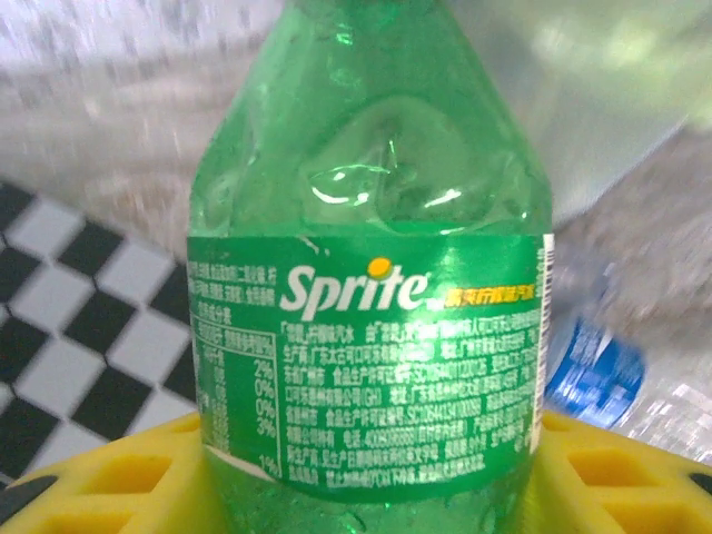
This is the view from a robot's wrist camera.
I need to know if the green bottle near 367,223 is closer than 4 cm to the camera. No
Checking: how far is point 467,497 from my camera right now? 6.2 cm
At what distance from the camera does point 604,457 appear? 6.9 cm
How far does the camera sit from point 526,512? 6.8 cm
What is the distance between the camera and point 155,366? 27.7 cm
